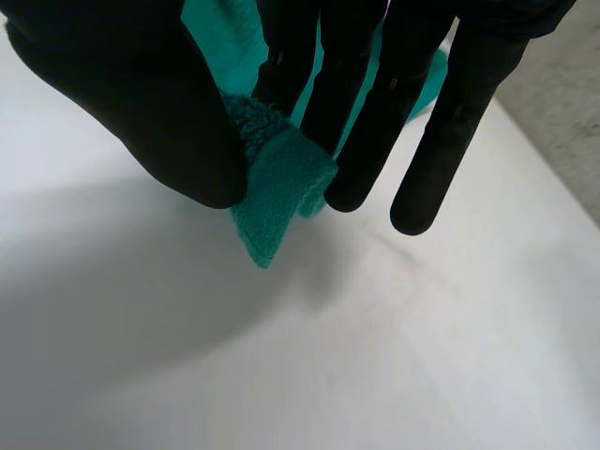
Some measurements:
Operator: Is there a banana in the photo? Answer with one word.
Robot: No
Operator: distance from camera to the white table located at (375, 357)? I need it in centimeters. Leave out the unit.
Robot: 17.3
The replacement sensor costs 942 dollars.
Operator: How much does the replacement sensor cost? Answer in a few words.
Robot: 942 dollars
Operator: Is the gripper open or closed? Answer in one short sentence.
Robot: The gripper is closed on a piece of fabric.
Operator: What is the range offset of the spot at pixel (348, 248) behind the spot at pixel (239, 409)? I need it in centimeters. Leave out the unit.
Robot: 6.4
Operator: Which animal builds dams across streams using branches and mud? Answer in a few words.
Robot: The beaver
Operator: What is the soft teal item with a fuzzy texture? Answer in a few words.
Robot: A cloth or towel
